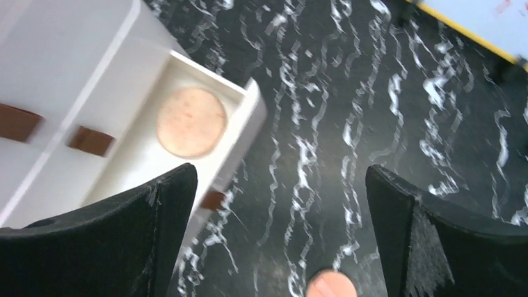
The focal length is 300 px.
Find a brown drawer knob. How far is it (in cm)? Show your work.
Location: (91, 141)
Opposite edges: (87, 152), (95, 130)
Span in the image = √((95 - 87)² + (152 - 130)²) = 23 px
Real span ≈ 2.0 cm
Distance from the camera = focal length · real span / span in the image = 300 · 2.0 / 23 = 26.1 cm
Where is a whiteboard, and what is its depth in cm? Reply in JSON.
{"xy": [517, 6], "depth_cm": 34.4}
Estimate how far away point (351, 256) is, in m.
0.363
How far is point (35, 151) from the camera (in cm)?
22.6
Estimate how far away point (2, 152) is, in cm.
20.5
